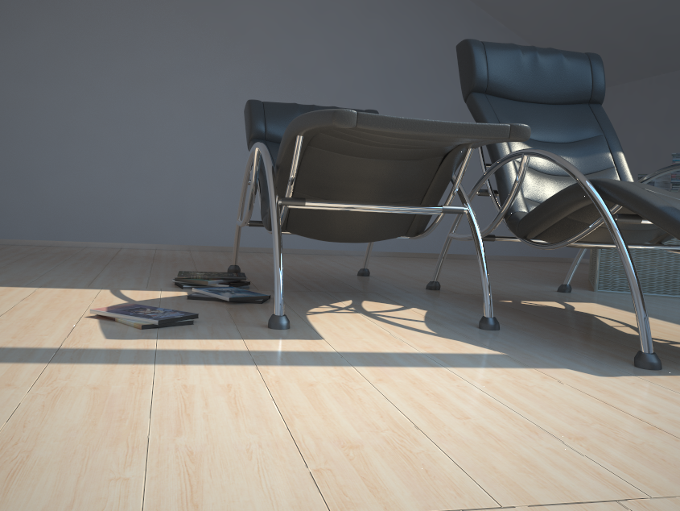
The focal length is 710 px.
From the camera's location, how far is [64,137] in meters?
5.22

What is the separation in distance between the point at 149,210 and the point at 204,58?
1223mm

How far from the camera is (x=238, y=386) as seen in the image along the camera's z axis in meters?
1.62

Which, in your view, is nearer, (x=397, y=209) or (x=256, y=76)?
(x=397, y=209)

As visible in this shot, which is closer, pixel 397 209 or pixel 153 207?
pixel 397 209

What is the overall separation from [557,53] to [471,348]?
1958 millimetres

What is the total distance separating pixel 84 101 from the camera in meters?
5.23

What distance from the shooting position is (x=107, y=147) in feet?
17.4

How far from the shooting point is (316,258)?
5.36m

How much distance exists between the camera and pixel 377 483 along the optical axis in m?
1.09

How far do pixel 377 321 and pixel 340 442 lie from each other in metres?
1.34

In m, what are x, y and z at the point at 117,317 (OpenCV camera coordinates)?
(-0.72, 0.20, 2.34)

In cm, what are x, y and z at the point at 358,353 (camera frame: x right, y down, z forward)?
(5, 28, 204)

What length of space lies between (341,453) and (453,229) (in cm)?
233

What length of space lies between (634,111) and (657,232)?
3138 mm

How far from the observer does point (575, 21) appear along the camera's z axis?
17.3 feet

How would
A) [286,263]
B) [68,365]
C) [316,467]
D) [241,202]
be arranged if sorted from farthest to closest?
[286,263], [241,202], [68,365], [316,467]

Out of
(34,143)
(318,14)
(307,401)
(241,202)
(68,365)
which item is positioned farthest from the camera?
(318,14)

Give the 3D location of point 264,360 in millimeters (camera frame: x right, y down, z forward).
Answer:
(-199, 277, 1888)

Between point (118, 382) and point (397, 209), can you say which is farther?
point (397, 209)

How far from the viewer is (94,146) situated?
527 centimetres

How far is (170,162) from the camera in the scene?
5411 millimetres

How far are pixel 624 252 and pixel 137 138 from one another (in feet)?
13.4
